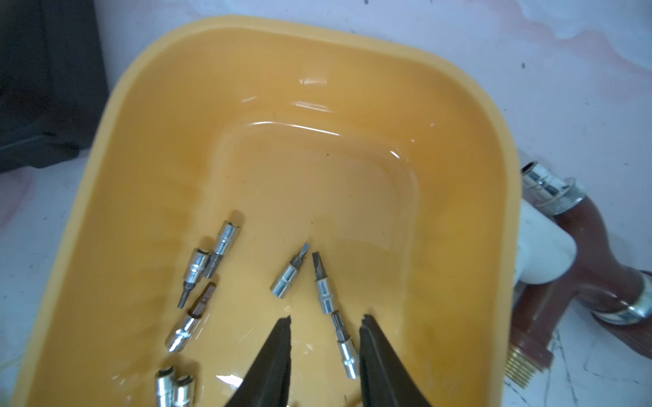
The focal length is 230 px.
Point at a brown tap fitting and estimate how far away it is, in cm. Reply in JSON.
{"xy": [544, 301], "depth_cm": 12.3}
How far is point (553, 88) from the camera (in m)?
0.159
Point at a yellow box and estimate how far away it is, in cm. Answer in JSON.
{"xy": [329, 137], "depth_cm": 15.0}
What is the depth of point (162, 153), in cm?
11.4
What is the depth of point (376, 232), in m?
0.144
